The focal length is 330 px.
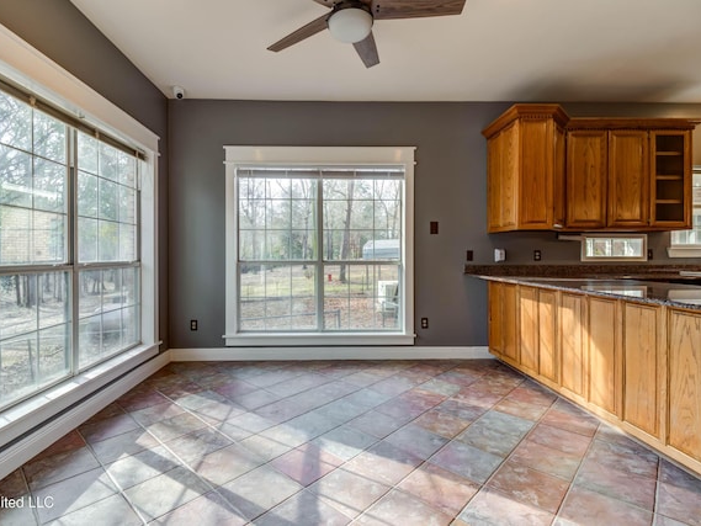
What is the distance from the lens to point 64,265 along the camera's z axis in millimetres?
2084

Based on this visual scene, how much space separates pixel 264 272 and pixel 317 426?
1773mm

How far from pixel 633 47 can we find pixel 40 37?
158 inches

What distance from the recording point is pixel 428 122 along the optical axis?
3.45 m

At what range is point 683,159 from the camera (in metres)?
3.33

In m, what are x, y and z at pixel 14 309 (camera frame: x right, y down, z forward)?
(-1.84, 0.26, 1.75)

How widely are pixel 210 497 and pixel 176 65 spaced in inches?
122

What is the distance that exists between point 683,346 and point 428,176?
237cm

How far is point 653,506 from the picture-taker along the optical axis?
1491 mm

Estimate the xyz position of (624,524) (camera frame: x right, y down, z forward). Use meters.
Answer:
(1.12, 1.07, 1.39)

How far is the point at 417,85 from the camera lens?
3129 mm

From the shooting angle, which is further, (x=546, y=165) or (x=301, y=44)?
(x=546, y=165)

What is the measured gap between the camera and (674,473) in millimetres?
1718

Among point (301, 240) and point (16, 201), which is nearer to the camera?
point (16, 201)

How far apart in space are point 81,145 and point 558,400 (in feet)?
12.9

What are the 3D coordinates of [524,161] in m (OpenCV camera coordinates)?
(1.54, -0.90, 2.98)

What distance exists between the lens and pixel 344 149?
3.34 metres

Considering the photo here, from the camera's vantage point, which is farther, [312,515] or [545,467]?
[545,467]

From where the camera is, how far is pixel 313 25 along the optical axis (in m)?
1.96

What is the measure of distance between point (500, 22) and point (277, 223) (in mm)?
2437

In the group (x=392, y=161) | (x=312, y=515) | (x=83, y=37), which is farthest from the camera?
(x=392, y=161)

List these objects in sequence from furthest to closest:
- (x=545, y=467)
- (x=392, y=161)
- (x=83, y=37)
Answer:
(x=392, y=161)
(x=83, y=37)
(x=545, y=467)

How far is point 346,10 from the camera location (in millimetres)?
1839
